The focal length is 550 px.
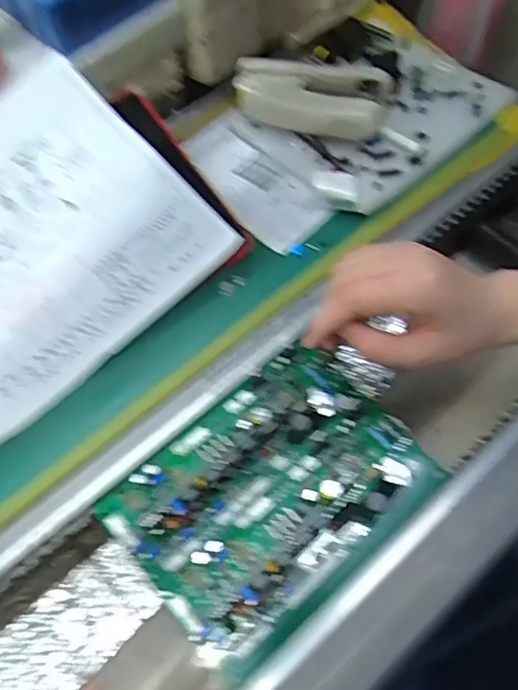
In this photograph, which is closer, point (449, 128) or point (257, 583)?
point (257, 583)

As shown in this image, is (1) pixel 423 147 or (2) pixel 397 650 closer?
(2) pixel 397 650

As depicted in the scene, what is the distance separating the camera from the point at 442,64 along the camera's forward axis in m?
0.483

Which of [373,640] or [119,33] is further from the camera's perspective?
[119,33]

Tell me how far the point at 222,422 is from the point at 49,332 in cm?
13.5

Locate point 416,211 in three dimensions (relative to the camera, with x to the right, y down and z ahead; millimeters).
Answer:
(122, -104, 436)

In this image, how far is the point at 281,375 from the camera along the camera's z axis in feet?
1.235

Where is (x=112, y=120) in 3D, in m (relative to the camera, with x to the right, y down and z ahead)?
(-0.110, -0.169, 0.413)

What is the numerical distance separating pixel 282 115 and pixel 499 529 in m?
0.335

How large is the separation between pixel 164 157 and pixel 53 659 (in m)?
0.370

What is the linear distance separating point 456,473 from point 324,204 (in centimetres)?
21.7

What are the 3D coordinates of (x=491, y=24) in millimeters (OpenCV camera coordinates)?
(253, -349, 616)

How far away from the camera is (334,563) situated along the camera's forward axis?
1.063 ft

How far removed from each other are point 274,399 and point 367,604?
13.5 centimetres

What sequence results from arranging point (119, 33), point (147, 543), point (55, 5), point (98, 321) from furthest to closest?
point (119, 33)
point (55, 5)
point (98, 321)
point (147, 543)

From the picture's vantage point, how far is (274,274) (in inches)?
16.19

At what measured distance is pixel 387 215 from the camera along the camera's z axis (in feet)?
1.400

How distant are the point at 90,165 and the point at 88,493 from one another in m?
0.238

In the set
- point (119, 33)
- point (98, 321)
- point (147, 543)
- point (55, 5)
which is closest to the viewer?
point (147, 543)

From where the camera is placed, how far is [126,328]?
38.2cm

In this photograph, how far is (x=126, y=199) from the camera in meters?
0.406

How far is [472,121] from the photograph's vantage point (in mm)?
463

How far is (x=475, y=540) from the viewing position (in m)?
0.328
